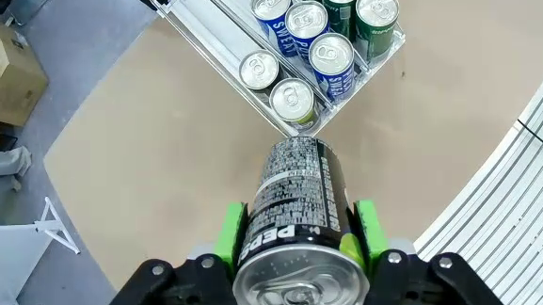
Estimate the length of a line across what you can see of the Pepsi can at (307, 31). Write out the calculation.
True span ≈ 4.4 cm
Opposite edges: (293, 38), (328, 23)
Apparent span = √((328 - 293)² + (38 - 23)²) = 38 px
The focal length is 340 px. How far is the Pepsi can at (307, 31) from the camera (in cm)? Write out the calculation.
Depth = focal length × true span / apparent span = 340 × 4.4 / 38 = 39.4 cm
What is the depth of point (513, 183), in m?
0.568
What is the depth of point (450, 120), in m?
0.483
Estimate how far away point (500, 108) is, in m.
0.474
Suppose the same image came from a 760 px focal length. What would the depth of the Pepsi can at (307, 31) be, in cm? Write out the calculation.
Depth = focal length × true span / apparent span = 760 × 4.4 / 38 = 88.0 cm
